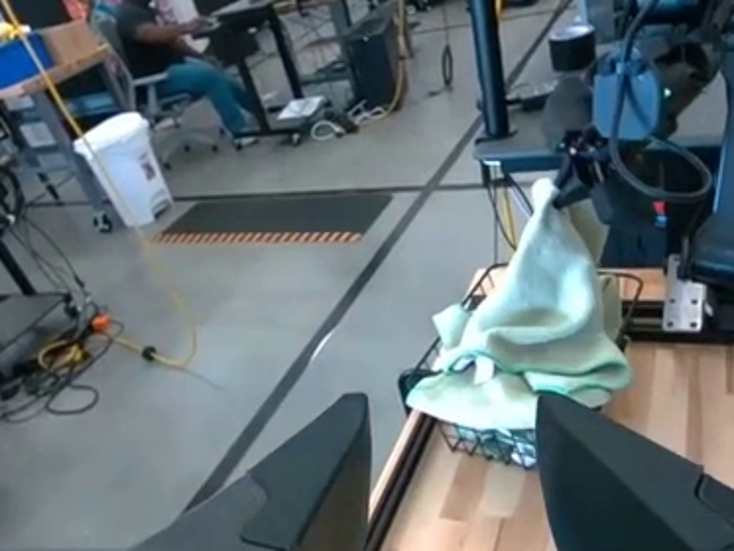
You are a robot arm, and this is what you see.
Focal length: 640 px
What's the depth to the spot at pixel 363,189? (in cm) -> 379.4 centimeters
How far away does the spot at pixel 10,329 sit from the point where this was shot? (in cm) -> 309.4 centimeters
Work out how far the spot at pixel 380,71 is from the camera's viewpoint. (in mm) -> 4894 millimeters
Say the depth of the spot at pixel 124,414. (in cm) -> 255.2 centimeters
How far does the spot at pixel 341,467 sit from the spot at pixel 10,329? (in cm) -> 346.8 centimeters
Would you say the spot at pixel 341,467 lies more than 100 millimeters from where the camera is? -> no
